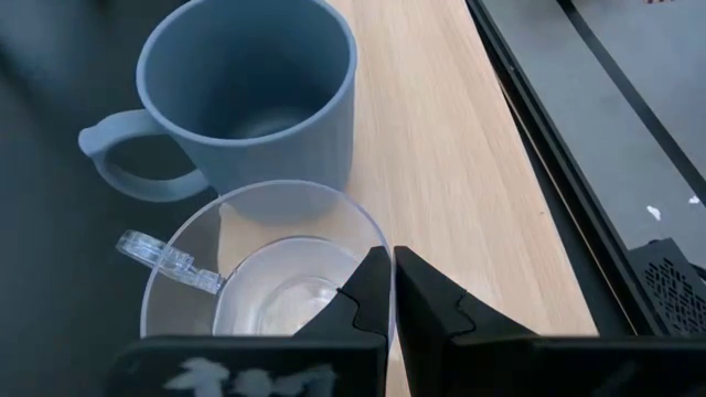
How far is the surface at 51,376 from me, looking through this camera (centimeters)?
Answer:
I'd estimate 24.9 centimeters.
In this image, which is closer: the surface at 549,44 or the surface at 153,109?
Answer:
Closer: the surface at 153,109
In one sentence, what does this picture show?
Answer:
It shows a black gripper at the rim of a clear cup with a handle, next to a grey-blue mug by a light wood-grain surface.
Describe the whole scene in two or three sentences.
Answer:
A grey-blue mug and a clear, see-through cup with a handle are close together by a light wood-grain surface, with a dark area to the left. The black jaws of a gripper reach in from the bottom, at the rim of the clear cup. On the right are a black edge, a grey surface with a dark line across it, and a dark piece with small holes.
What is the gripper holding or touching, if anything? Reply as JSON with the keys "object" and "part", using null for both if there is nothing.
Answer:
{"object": "clear cup", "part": "rim"}
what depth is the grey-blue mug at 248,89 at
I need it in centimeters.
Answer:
Maybe 19.8 centimeters.
